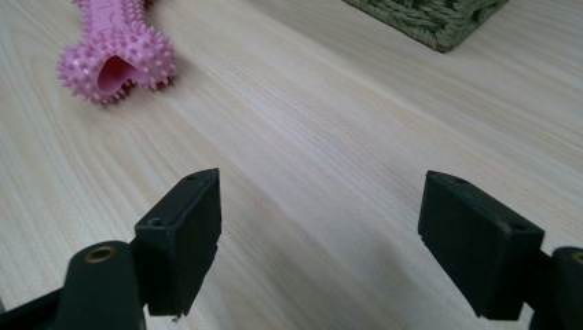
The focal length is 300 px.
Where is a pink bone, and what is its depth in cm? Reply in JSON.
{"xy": [117, 47], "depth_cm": 15.2}
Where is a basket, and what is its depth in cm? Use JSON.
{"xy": [433, 17], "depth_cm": 16.1}
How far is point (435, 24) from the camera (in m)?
0.163
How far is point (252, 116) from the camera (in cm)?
15.9
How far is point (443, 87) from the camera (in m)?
0.159
